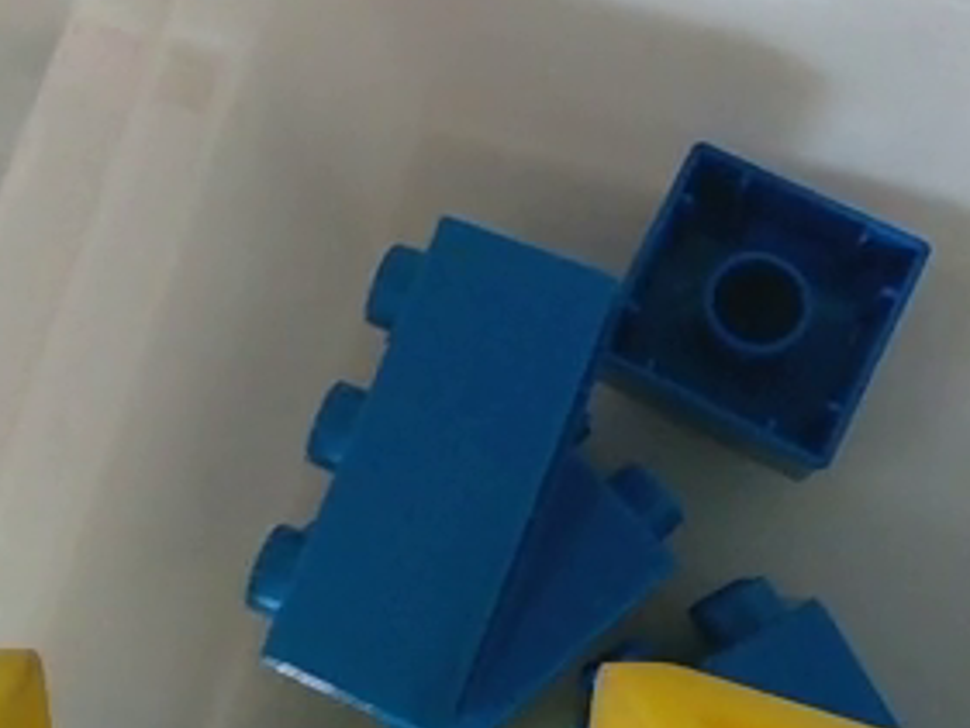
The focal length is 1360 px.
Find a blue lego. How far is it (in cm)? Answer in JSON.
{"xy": [764, 294], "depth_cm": 17.4}
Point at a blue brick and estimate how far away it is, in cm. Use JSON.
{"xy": [388, 591], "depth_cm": 13.1}
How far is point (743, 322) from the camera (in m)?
0.17
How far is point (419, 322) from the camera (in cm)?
13.7
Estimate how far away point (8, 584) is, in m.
0.12
